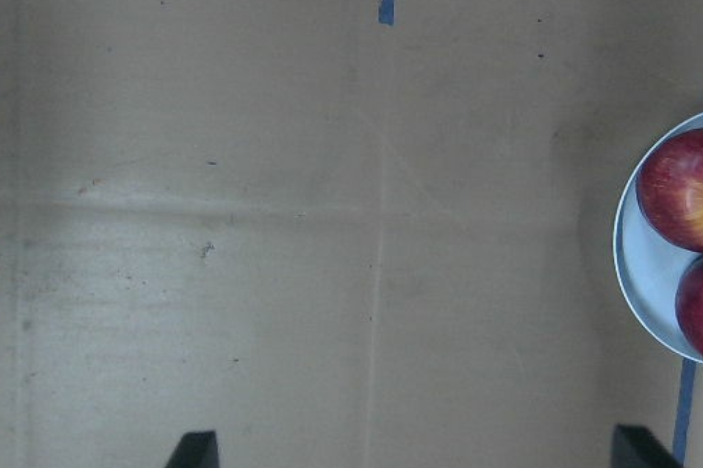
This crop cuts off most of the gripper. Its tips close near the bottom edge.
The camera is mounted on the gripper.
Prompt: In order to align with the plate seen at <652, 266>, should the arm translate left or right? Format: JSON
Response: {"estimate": "right"}

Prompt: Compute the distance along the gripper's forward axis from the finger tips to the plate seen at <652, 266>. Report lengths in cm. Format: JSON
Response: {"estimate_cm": 29.8}

